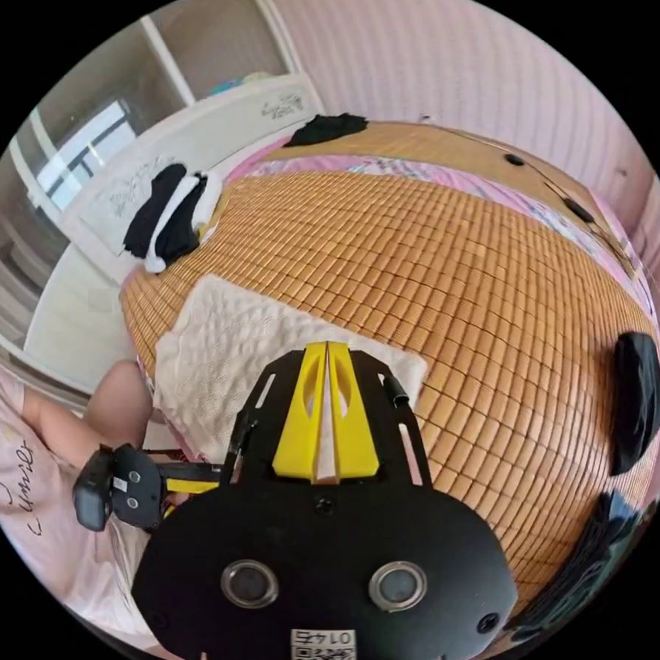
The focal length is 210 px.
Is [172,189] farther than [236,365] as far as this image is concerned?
Yes

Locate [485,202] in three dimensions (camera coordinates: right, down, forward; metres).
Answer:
(0.486, -0.408, 0.477)

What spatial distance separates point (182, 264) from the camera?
2.136ft

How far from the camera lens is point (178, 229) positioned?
1.933ft

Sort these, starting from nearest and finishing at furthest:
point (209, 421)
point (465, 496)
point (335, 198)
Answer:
point (465, 496) → point (209, 421) → point (335, 198)

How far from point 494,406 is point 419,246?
1.174 ft

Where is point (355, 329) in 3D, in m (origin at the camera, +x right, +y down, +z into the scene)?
(0.045, -0.001, 0.365)

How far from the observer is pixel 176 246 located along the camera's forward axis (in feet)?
1.989

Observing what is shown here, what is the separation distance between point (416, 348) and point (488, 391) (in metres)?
0.140

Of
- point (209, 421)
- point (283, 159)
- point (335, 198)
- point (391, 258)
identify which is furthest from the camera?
point (283, 159)

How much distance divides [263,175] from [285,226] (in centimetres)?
64.6

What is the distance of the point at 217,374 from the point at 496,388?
1.646 feet

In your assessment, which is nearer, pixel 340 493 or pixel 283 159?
pixel 340 493

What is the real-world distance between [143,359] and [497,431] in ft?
2.827

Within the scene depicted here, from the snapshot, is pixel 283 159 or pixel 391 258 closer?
pixel 391 258

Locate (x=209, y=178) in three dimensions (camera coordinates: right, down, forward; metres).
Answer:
(-0.486, -0.629, 0.642)

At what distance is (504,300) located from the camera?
326mm

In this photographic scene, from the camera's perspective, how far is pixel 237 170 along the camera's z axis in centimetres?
108.3

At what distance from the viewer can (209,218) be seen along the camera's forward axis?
2.191ft

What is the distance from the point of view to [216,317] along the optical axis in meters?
0.450

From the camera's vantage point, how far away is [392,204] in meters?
0.528

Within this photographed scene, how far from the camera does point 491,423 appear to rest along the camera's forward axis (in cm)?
23.8

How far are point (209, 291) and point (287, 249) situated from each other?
23.8 centimetres
